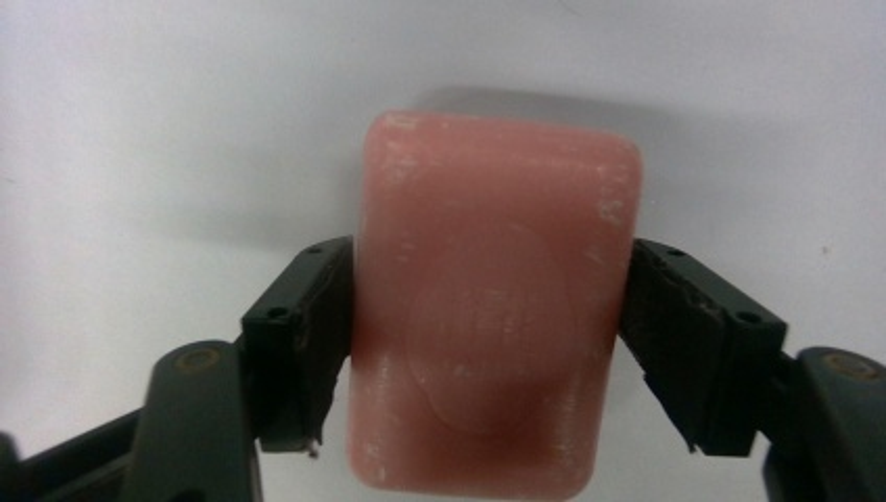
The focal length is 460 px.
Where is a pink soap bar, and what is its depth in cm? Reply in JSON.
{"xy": [496, 226], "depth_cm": 7.4}
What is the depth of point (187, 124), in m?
0.105
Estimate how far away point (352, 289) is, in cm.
8.7
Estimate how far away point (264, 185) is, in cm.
10.9
